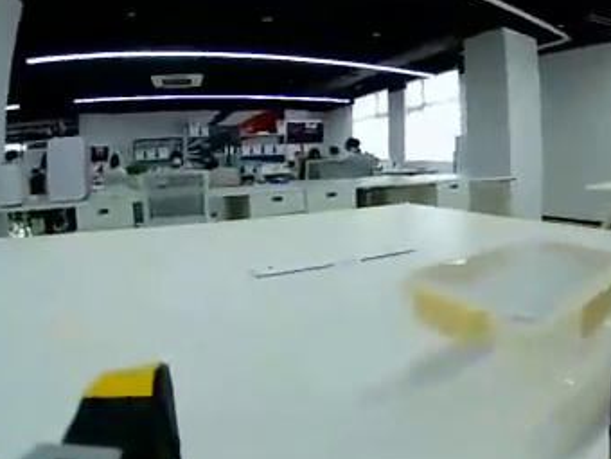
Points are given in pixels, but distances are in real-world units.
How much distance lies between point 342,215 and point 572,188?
457.2cm

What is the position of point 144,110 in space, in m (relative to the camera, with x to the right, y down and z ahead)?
(-2.877, -1.927, 5.936)

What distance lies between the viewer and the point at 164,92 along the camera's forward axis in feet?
18.66

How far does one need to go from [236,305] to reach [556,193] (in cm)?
533.4

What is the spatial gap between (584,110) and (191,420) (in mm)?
5435

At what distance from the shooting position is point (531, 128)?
3.87 m

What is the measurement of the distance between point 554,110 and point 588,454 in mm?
5551

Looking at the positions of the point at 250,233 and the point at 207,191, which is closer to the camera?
the point at 250,233

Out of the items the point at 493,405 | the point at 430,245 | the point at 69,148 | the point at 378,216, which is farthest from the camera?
the point at 69,148

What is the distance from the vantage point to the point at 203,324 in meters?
0.40

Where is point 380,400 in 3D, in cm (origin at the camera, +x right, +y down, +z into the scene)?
(4.7, 12.2, 24.6)

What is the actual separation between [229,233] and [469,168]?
4.19 meters

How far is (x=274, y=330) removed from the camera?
37.9 centimetres

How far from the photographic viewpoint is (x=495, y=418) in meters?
0.20

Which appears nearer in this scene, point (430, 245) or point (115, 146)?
point (430, 245)

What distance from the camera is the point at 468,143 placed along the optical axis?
4.39 m

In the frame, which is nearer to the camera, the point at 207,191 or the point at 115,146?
the point at 207,191

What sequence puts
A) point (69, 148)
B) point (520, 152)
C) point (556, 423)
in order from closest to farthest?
point (556, 423)
point (69, 148)
point (520, 152)

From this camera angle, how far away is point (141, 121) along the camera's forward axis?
232.40 inches

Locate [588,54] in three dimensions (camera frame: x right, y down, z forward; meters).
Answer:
(3.698, -2.326, 3.612)

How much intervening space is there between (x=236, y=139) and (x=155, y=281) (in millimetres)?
5627

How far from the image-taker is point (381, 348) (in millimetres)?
322

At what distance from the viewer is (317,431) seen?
0.22 metres
